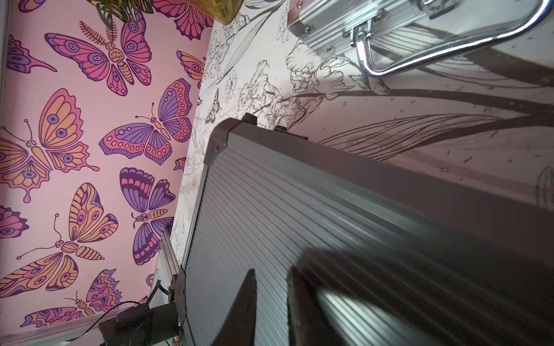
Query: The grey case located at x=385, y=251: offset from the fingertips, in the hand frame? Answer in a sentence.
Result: I can touch the grey case located at x=385, y=251 with my fingertips by moving 1.5 in right, 1.4 in up and 0.6 in back.
